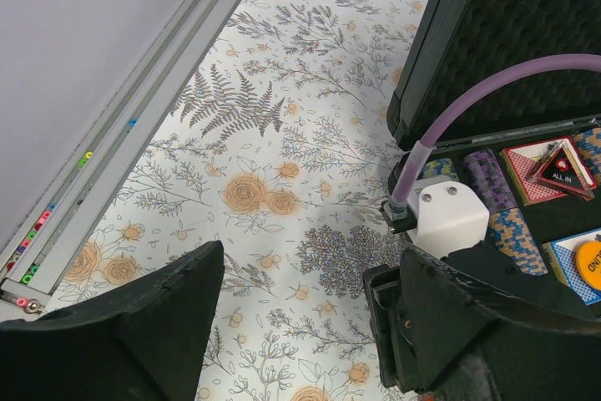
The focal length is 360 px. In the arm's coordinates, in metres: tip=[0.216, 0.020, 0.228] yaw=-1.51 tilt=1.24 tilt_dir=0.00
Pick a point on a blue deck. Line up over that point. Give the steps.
Blue deck: pixel (573, 275)
Going straight down, the gripper lands at: (277, 302)
Gap right in the image ≈ 0.281 m
Gap up in the image ≈ 0.022 m
Image right, in the arm's axes = (cos(yaw), sin(yaw)) = (cos(-1.51), sin(-1.51)) = (0.061, -0.998)
Image up, in the arm's axes = (-sin(yaw), cos(yaw)) = (0.998, 0.061)
Move = gap right × image right + gap up × image up = 0.281 × (0.061, -0.998) + 0.022 × (0.998, 0.061) = (0.039, -0.279) m
New position = tip + move = (0.216, 0.020) + (0.039, -0.279) = (0.255, -0.259) m
Length of the move = √(0.039² + (-0.279)²) = 0.282 m
Lined up before moving (within 0.02 m)? 0.282 ≥ 0.02, so no
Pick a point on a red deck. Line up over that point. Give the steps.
Red deck: pixel (531, 171)
Going straight down, the gripper lands at: (277, 302)
Gap right in the image ≈ 0.264 m
Gap up in the image ≈ 0.132 m
Image right, in the arm's axes = (cos(yaw), sin(yaw)) = (cos(-1.51), sin(-1.51)) = (0.061, -0.998)
Image up, in the arm's axes = (-sin(yaw), cos(yaw)) = (0.998, 0.061)
Move = gap right × image right + gap up × image up = 0.264 × (0.061, -0.998) + 0.132 × (0.998, 0.061) = (0.148, -0.255) m
New position = tip + move = (0.216, 0.020) + (0.148, -0.255) = (0.364, -0.235) m
Length of the move = √(0.148² + (-0.255)²) = 0.295 m
Lined up before moving (within 0.02 m)? 0.295 ≥ 0.02, so no
